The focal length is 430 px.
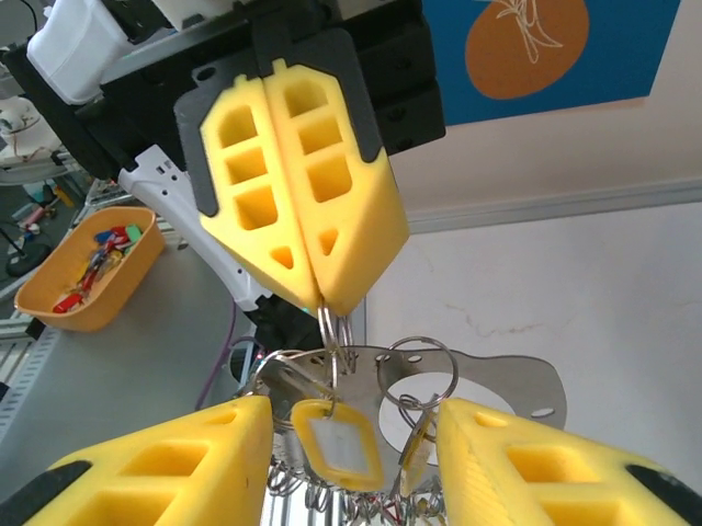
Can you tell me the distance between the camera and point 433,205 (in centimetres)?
79.9

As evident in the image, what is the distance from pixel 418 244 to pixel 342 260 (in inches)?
23.95

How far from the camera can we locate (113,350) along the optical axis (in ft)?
2.17

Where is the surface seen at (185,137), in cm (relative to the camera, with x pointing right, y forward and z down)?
(-4.4, 11.5, -3.4)

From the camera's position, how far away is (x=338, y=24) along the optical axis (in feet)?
0.43

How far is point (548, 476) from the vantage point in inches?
2.82

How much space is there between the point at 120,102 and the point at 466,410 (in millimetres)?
132

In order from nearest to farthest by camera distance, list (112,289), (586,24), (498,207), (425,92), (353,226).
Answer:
(353,226), (425,92), (586,24), (112,289), (498,207)

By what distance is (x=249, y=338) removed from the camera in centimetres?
61.8

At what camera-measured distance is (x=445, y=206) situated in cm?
78.6

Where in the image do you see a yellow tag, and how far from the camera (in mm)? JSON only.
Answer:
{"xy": [336, 444], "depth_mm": 117}

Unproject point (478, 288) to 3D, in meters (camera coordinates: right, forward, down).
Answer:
(0.186, 0.616, 0.037)

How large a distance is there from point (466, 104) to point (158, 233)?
1.875ft

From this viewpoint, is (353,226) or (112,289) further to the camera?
(112,289)

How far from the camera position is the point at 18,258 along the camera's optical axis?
2.29 metres

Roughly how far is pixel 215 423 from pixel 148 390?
60.2 centimetres

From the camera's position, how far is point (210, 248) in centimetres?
44.5

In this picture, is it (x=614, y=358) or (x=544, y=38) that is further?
(x=544, y=38)
